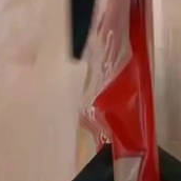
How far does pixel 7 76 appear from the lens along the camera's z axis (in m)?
0.254

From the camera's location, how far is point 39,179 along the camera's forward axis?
0.193m

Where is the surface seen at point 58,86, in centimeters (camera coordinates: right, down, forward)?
(-2.2, -0.2, 23.6)

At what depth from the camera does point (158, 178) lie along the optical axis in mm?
79

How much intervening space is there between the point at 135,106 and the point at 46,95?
153mm

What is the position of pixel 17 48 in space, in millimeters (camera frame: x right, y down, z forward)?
(-57, -32, 272)

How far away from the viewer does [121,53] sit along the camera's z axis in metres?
0.092

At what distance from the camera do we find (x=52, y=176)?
0.192 m

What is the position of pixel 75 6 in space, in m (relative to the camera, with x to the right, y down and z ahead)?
(-0.005, -0.027, 0.112)

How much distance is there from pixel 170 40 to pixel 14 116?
120mm

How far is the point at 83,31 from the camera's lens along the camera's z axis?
11.7 centimetres

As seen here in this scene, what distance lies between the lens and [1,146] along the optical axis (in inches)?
8.41

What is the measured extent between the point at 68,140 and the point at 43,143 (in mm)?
16

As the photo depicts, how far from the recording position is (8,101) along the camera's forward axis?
237mm

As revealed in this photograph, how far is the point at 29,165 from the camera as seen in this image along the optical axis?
0.656ft

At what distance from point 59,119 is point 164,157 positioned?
13.2cm
